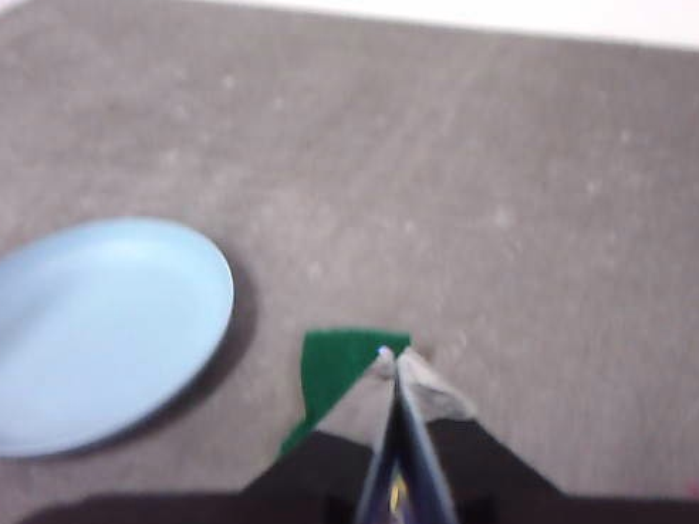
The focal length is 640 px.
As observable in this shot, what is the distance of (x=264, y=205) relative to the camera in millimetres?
559

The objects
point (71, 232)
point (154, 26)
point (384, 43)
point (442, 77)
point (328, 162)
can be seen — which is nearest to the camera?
point (71, 232)

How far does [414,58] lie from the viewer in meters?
0.73

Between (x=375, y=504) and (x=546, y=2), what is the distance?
0.74 metres

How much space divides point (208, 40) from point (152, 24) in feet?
0.34

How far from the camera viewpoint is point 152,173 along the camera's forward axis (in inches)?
23.99

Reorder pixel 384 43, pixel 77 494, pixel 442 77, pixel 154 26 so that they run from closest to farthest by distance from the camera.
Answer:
1. pixel 77 494
2. pixel 442 77
3. pixel 384 43
4. pixel 154 26

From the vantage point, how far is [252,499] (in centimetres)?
5.9

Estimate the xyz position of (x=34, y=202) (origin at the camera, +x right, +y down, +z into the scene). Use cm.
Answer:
(-27.9, -5.4, 59.6)

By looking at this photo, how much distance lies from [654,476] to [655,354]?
8.7 cm

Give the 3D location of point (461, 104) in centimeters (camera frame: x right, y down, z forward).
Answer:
(11.4, -16.1, 64.3)

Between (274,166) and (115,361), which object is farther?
(274,166)

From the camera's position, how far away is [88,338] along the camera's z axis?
46.6cm

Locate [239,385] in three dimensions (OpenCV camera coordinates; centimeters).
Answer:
(-7.1, 8.1, 42.8)

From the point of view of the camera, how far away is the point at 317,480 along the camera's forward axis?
0.08 metres

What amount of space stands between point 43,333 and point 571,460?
1.198ft

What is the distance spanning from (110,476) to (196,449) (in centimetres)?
5.0

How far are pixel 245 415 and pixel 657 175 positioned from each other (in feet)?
1.27

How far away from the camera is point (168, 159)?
0.62 meters

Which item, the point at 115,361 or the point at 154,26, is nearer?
the point at 115,361

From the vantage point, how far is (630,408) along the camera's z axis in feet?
1.25

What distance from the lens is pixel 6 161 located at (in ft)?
2.13

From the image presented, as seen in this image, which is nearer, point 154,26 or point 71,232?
point 71,232
